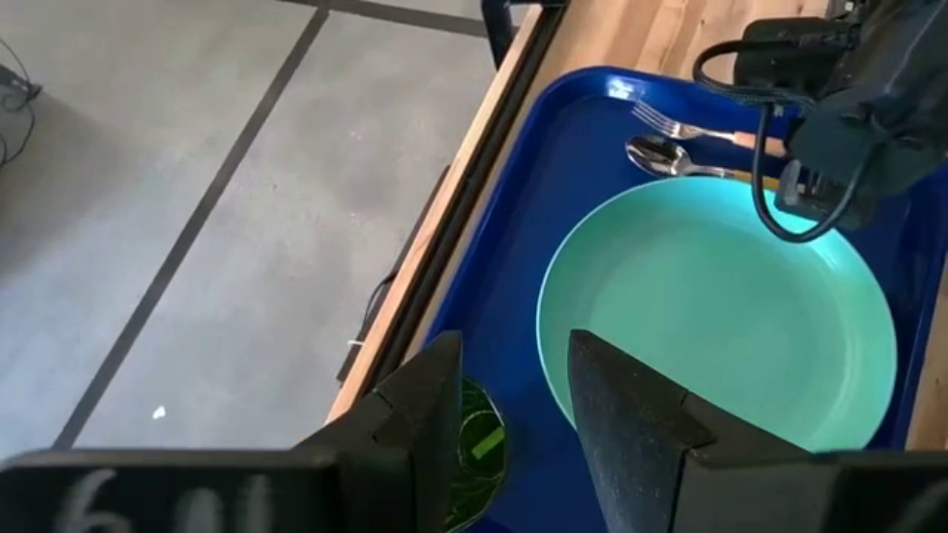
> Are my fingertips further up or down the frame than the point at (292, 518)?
up
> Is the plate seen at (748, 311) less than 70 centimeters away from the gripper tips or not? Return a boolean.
true
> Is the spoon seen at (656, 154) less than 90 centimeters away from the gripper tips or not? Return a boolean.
true
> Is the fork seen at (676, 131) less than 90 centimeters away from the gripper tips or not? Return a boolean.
true
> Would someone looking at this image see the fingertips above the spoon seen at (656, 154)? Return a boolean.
false
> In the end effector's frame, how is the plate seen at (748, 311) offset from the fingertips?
21.5 centimeters to the right, 11.2 centimeters down, 26.5 centimeters forward
